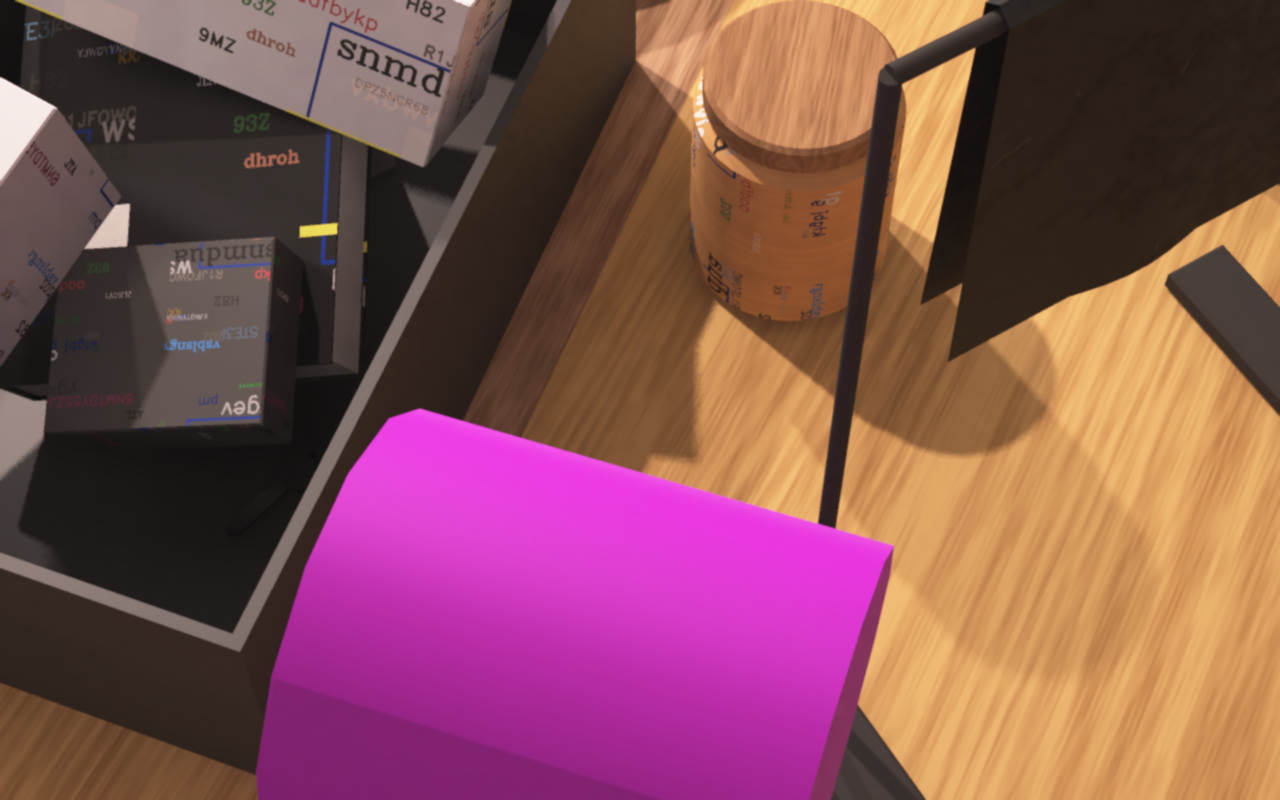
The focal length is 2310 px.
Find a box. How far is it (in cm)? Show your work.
Position in the image: (176, 346)
Edges: (51, 349), (297, 339)
Apparent span = sqrt((297 - 51)^2 + (349 - 339)^2) = 246 px
True span: about 9.3 cm
Depth = focal length * true span / apparent span = 2310 * 9.3 / 246 = 87.3 cm
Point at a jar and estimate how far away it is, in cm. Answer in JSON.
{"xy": [786, 157], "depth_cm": 89.3}
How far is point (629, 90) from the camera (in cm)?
105.6
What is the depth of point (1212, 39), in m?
0.639
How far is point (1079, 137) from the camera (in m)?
0.642
